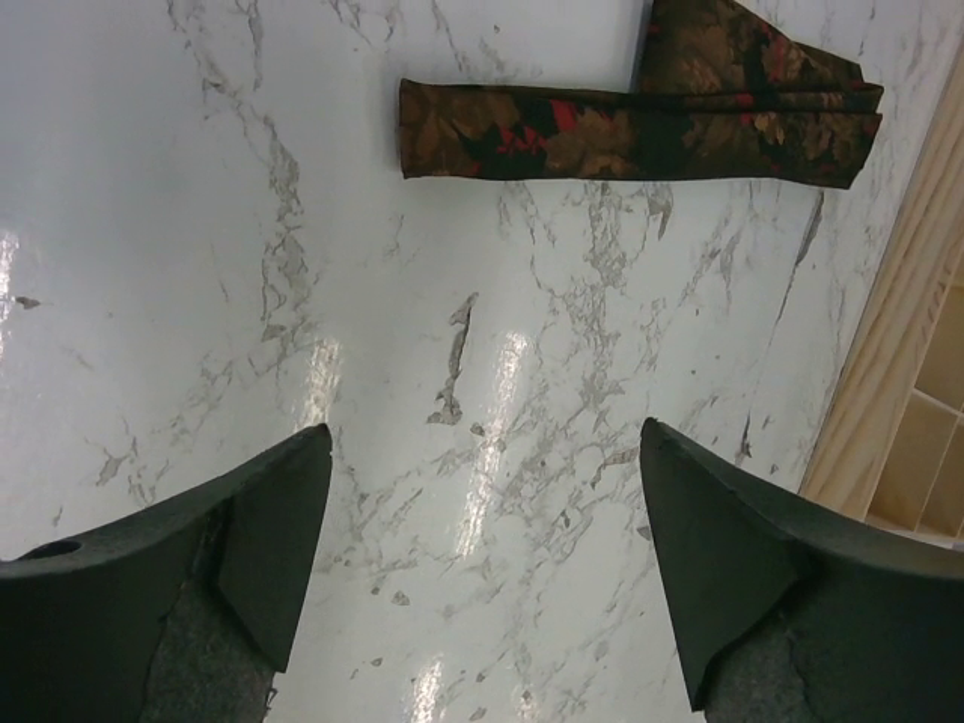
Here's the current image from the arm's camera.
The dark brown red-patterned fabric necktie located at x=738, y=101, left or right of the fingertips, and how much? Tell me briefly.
Close to 12.7 cm to the right.

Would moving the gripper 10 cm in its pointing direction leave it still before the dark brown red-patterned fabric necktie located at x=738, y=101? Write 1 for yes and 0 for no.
1

